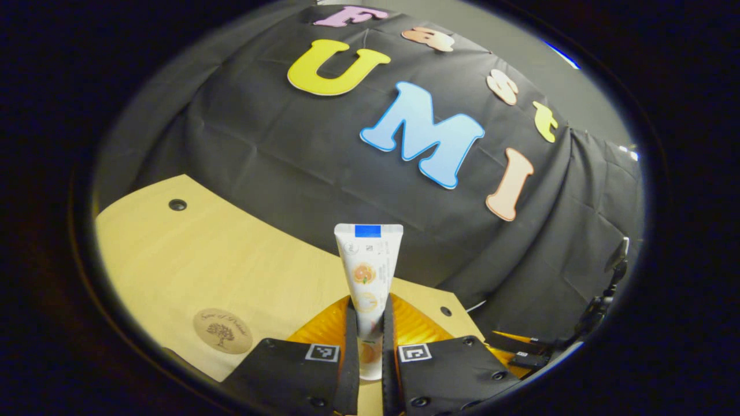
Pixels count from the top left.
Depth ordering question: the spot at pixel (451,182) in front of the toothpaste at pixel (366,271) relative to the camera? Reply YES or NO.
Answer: NO
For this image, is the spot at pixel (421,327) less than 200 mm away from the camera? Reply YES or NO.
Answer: YES
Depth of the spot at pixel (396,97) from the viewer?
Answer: 58.5 cm
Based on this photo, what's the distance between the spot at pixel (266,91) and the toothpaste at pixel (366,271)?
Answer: 82.2 cm
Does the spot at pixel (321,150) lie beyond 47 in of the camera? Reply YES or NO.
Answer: NO
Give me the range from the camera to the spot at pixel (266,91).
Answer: 49.8 cm
